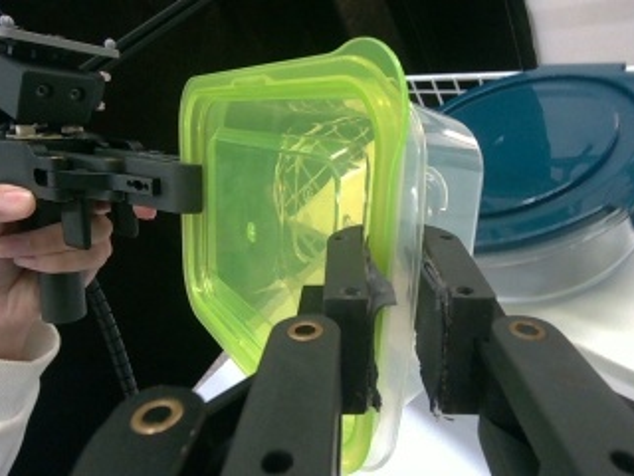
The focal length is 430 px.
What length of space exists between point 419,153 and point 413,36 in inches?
62.41

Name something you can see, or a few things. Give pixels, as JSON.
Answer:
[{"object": "box", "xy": [280, 187]}]

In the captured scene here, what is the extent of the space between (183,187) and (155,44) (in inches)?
42.02

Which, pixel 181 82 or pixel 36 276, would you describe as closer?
pixel 36 276

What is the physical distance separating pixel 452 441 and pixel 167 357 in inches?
43.59

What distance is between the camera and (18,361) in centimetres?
31.5

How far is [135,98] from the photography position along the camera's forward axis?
1120 millimetres

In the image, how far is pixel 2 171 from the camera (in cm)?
22.5

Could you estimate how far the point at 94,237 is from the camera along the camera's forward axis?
272 millimetres

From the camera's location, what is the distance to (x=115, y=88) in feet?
3.56

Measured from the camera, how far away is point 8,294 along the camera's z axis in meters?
0.29

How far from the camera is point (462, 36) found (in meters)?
1.36

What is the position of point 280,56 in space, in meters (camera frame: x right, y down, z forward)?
(-0.110, -0.558, 1.336)

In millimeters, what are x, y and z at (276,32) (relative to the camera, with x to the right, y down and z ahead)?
(-119, -617, 1305)

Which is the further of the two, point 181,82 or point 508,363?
point 181,82

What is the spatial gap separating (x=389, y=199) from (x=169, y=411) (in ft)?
0.19

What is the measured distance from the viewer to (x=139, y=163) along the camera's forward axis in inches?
8.47

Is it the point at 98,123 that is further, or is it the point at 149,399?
the point at 98,123
